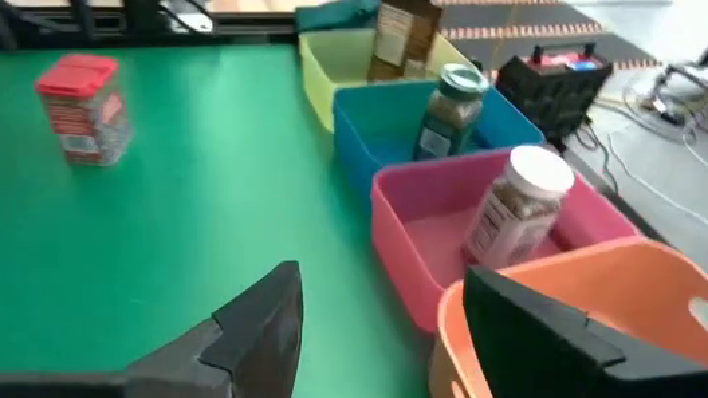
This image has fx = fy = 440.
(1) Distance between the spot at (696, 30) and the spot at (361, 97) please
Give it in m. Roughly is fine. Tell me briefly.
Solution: As the crow flies, the spot at (696, 30) to the spot at (361, 97) is 4.26 m.
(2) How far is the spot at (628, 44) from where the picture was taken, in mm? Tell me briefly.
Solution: The depth of the spot at (628, 44) is 3135 mm.
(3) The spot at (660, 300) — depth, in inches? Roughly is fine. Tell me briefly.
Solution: The camera is separated from the spot at (660, 300) by 13 in.
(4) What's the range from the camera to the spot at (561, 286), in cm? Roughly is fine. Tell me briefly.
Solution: The spot at (561, 286) is at a depth of 32 cm.
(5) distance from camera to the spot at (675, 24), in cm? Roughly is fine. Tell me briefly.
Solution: The spot at (675, 24) has a depth from the camera of 355 cm.
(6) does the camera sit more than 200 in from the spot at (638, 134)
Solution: no
